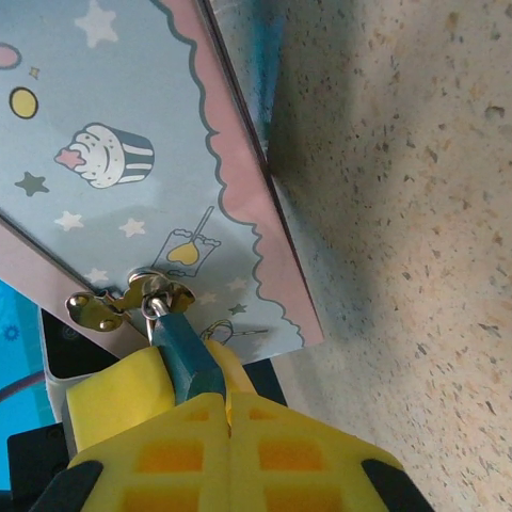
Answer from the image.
**For the gripper to line up with the gold clasp at (122,301), what vertical move in the gripper's frame is needed? (Unit: millimeters) Format: JSON Use signs: + is up.**
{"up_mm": 7}

**How should the jaws travel relative to themselves to get to the padlock at (184,352)? (Unit: millimeters) Format: JSON Use signs: + is right and up and forward.**
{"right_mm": -11, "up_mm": 7, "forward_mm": 13}

**For alignment with the tin at (42,117), how should the TCP move across and up or down in its own frame? (Unit: millimeters) Format: JSON Count right and up as positive.**
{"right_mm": -37, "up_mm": 61}

**For alignment with the gold clasp at (122,301), what lateral step should the arm take? (Unit: millimeters) Format: JSON Use signs: + is right.**
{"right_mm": -32}

**What forward distance along the approach axis separates the fingertips from the tin at (42,117)? (Unit: millimeters) Format: JSON**
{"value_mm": 16}

**Tell me the distance from the camera to the gold clasp at (122,301). (Unit: millimeters) Format: JSON**
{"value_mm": 122}

